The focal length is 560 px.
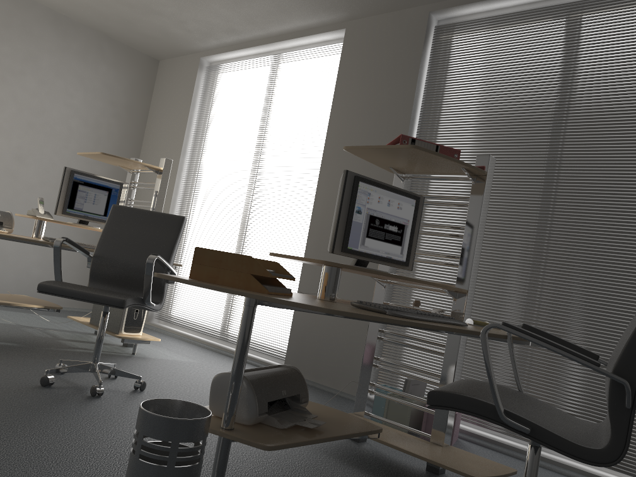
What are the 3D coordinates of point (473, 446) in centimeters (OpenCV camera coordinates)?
(92, 123, 332)

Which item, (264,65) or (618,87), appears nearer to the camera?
(618,87)

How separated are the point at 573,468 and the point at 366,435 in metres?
1.59

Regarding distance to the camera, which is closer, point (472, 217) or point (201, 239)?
point (472, 217)

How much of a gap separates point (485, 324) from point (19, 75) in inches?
200

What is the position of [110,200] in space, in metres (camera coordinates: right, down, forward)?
(-1.67, -0.31, 4.51)

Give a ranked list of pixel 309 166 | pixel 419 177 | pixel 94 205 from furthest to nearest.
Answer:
pixel 309 166 → pixel 94 205 → pixel 419 177

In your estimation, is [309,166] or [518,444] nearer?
[518,444]

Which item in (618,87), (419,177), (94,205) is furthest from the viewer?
(94,205)

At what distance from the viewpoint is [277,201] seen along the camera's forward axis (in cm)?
502

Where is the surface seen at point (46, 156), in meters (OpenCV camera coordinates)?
(-2.76, -0.83, 5.68)

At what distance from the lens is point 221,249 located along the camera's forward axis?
18.2 feet

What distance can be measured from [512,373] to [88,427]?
7.87 ft

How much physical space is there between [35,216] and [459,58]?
3.29 meters

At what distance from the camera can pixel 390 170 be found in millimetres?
3026

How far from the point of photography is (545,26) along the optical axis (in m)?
3.66

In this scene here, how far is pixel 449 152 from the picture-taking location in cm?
268

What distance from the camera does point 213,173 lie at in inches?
222

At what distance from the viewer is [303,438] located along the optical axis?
6.14 ft

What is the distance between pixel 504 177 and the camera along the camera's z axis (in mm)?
3668

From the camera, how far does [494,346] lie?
3.52 meters

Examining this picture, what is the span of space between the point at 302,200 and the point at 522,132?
1893mm

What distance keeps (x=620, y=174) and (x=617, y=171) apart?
3 centimetres
